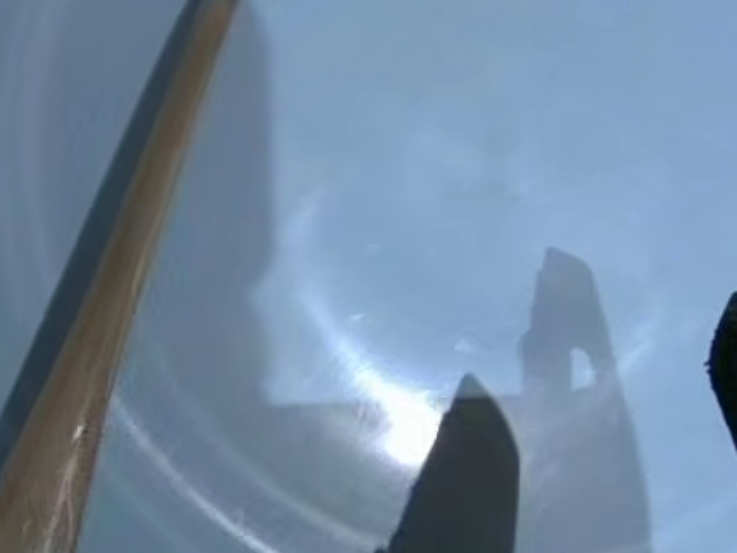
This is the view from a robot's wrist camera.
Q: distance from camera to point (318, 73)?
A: 16.9cm
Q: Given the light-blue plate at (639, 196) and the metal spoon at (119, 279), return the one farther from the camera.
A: the light-blue plate
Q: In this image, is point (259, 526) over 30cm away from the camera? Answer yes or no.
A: no
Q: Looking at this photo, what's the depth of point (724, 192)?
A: 18.2cm
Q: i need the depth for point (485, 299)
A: 16.9cm
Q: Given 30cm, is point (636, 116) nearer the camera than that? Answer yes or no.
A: yes
